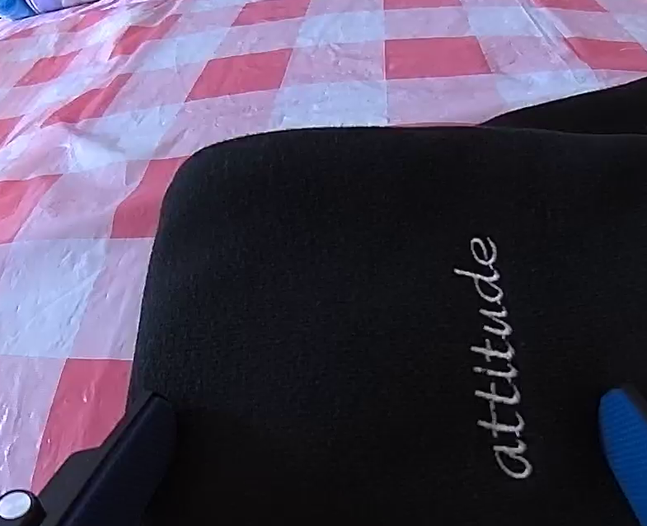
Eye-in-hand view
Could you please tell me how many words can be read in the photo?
One word.
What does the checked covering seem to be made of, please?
Shiny, crinkled plastic.
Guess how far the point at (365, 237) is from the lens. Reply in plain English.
Its depth is about 12.7 cm.
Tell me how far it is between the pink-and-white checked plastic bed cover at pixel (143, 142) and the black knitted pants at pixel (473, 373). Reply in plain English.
roughly 21.0 cm
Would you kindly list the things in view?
There is a black cloth item with pale lettering, a red, pink and white checked cover, a bit of something blue and purple in the top left corner, and parts of the gripper at the edges.
